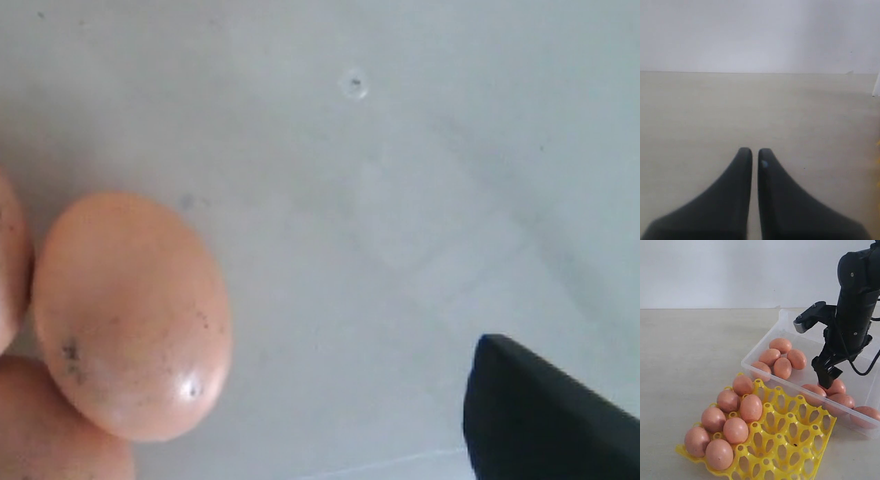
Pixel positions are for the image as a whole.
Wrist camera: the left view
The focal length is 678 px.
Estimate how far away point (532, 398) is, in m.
0.10
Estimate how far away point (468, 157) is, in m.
0.17
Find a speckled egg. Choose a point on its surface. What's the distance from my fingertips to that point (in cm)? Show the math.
Where the fingertips would meet: at (219, 384), depth ≈ 12.0 cm
Speckled egg: at (131, 316), depth ≈ 13.2 cm
Forward = object depth - fingertip depth = 13.2 - 12.0 = 1.2 cm
Right of the fingertips ≈ -1.7 cm
Down from the fingertips ≈ -1.0 cm
Distance = √(forward² + right² + down²) = √(1.2² + (-1.7)² + (-1.0)²) = 2.3 cm
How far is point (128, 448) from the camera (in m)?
0.16
